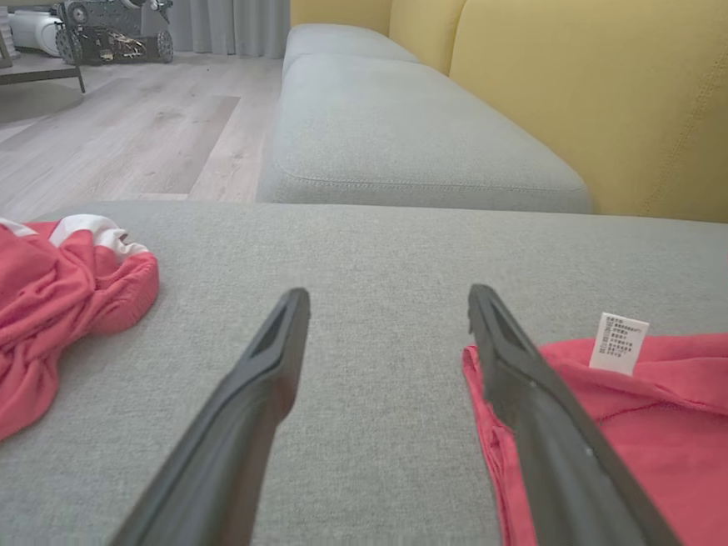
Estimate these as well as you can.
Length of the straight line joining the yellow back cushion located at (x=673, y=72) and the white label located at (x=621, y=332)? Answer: 58.7 centimeters.
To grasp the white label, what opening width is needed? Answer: 2.3 centimeters.
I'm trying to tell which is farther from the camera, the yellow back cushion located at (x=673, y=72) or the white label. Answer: The yellow back cushion.
